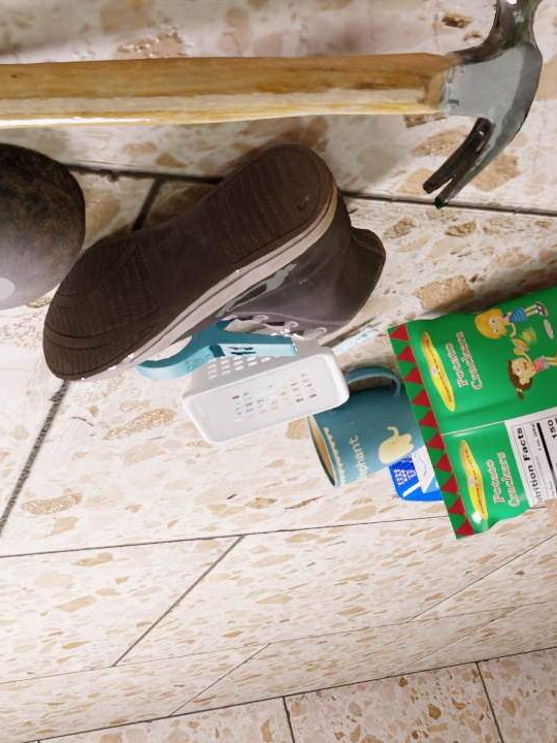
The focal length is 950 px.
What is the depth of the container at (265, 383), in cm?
78.7
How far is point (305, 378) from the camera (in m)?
0.82
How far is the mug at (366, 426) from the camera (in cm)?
90.8
